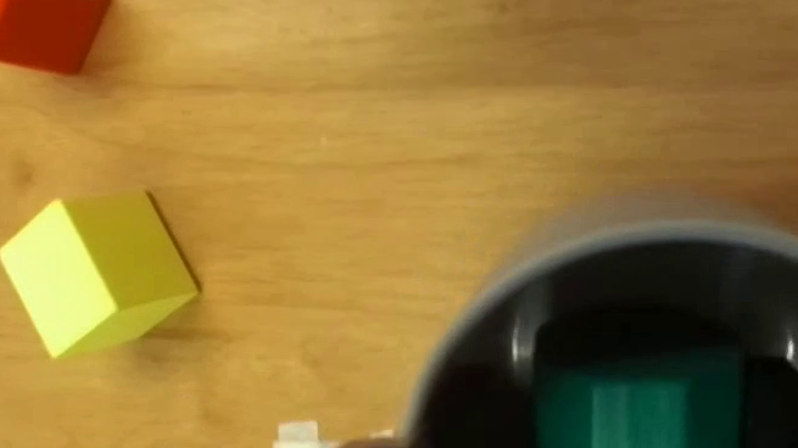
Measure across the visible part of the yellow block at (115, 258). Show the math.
Real size ~ 4.2 cm
Edges: (24, 306), (167, 231)
Apparent size = sqrt((167 - 24)**2 + (306 - 231)**2) = 161 px
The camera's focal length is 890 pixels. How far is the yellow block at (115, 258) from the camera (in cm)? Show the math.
Distance = focal length * real size / apparent size = 890 * 4.2 / 161 = 23.2 cm
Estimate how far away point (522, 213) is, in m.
0.21
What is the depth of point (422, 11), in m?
0.22
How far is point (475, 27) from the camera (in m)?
0.21
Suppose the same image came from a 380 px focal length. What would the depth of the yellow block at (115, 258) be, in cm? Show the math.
Distance = focal length * real size / apparent size = 380 * 4.2 / 161 = 9.9 cm
